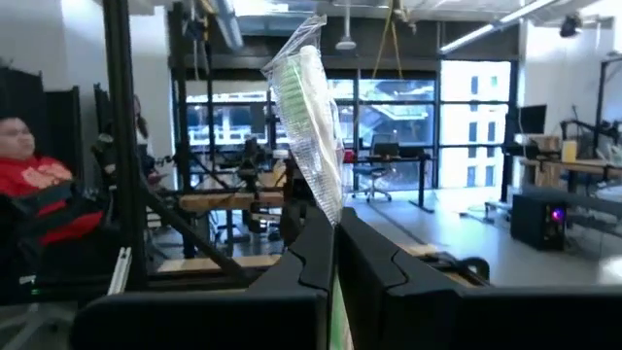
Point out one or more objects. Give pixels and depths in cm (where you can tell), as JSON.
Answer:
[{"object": "table", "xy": [228, 201], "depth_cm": 163.2}, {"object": "clear wrapper", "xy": [309, 107]}]

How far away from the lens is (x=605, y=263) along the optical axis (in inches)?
100.75

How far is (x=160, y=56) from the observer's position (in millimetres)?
3432

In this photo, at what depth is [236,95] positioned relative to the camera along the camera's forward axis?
435.7cm

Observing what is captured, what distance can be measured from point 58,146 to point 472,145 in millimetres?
5303

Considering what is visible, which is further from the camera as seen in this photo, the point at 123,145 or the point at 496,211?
the point at 496,211

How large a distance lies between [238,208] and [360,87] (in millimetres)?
3608

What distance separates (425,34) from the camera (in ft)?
15.093

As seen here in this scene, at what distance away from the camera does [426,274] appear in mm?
64

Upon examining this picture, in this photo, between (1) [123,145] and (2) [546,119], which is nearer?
(1) [123,145]

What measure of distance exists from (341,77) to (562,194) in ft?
10.071

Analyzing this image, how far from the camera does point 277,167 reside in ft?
6.377

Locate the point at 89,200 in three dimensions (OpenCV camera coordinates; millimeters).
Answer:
(-579, 76, 824)

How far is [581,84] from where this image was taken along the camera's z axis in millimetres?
4064

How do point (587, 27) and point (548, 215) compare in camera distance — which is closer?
point (548, 215)

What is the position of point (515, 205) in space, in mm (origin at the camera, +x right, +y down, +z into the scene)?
(2086, 341, 3162)

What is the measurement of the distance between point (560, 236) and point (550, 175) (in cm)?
74.4

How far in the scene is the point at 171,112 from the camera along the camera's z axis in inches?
137.15
